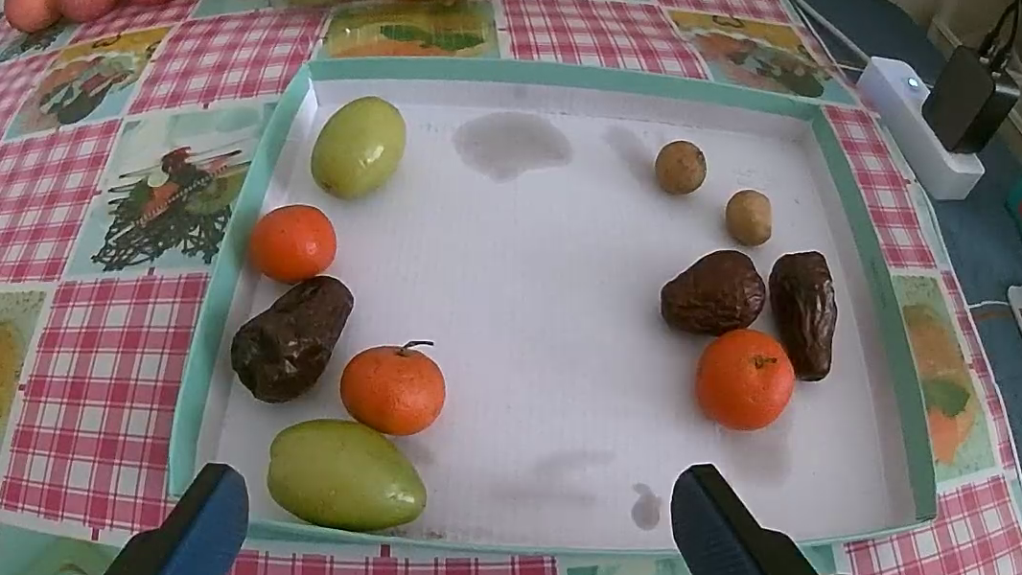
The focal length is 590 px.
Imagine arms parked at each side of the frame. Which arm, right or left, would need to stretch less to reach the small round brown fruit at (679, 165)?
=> right
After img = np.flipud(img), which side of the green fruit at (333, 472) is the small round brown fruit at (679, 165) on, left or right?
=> right
